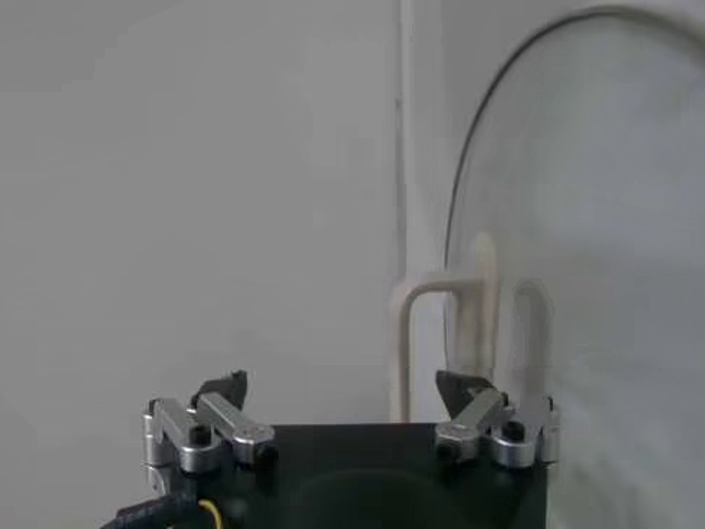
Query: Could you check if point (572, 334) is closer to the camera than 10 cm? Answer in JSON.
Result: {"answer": false}
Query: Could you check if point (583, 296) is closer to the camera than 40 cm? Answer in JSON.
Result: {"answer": true}
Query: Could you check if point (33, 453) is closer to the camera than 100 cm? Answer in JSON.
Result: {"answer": true}
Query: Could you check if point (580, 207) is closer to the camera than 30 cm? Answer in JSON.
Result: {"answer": true}
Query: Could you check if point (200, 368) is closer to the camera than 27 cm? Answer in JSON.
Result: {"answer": false}
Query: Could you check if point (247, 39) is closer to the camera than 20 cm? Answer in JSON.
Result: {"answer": false}
